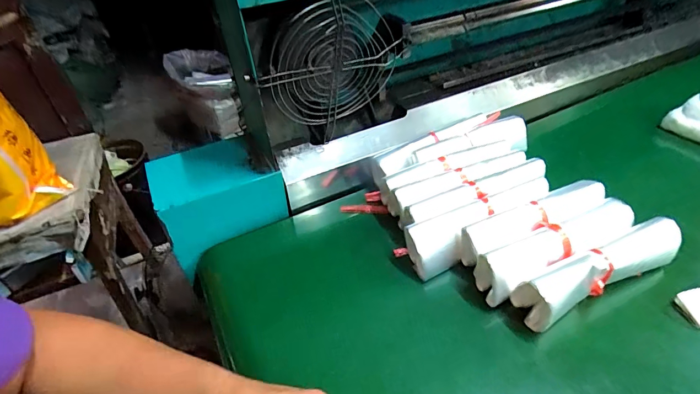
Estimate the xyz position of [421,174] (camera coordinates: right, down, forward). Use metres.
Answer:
(0.101, -0.031, 0.552)

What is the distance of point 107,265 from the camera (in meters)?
0.929

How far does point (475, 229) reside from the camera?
464 mm

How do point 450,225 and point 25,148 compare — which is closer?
point 450,225

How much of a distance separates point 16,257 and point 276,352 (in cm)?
65.3

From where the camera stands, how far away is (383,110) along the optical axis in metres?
0.661

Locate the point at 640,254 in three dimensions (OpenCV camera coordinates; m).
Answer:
(0.320, 0.063, 0.434)

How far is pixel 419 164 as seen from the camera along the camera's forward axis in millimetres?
571

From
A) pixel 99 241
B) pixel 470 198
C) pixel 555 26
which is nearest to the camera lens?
pixel 470 198

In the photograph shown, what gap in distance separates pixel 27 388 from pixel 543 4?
81.6 cm

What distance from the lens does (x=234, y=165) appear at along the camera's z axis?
556 mm

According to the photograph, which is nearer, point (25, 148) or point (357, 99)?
point (357, 99)

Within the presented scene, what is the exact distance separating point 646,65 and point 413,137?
535mm

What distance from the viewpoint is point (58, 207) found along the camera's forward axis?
0.828 m

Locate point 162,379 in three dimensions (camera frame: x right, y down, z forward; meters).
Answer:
(-0.152, 0.149, 0.321)

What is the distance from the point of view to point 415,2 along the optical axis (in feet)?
1.836

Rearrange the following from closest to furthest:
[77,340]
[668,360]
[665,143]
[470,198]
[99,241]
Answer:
[77,340]
[668,360]
[470,198]
[665,143]
[99,241]

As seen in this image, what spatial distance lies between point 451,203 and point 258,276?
0.972ft

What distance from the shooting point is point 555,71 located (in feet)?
2.393

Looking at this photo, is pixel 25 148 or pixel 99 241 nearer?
pixel 25 148

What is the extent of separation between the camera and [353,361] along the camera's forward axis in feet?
1.604

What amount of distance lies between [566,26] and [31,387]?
0.913 metres

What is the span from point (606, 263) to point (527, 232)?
82mm
